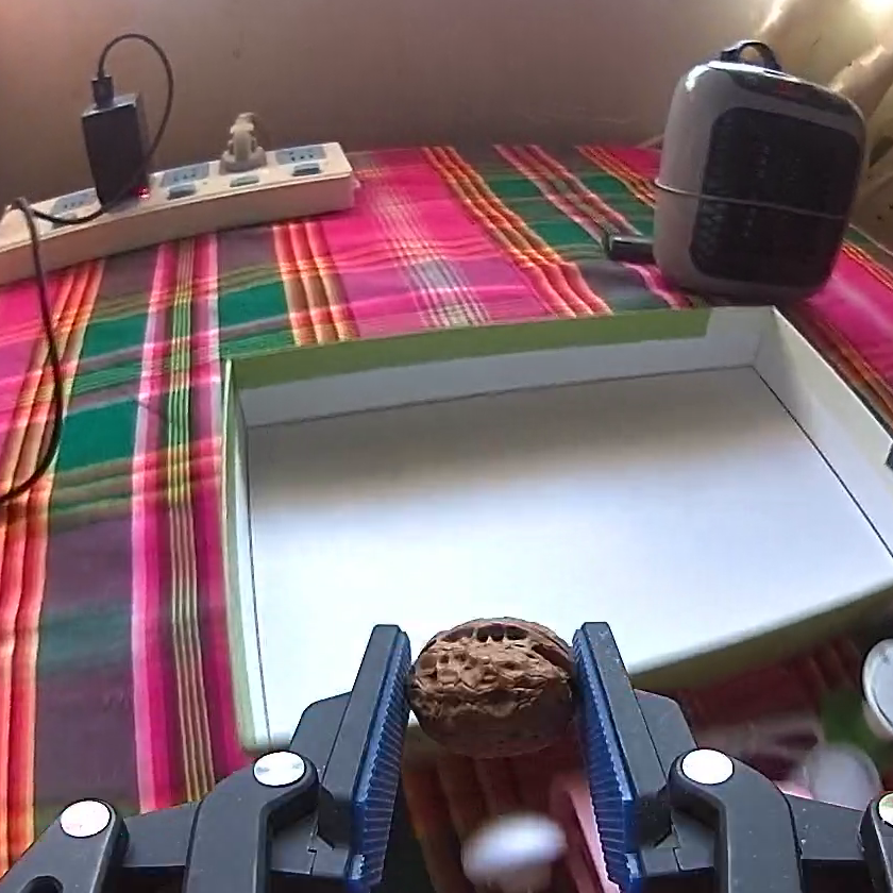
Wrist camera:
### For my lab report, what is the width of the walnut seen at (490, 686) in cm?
2.6 cm.

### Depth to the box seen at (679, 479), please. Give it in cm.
24.4 cm.

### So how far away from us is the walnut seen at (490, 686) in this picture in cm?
10.0 cm.

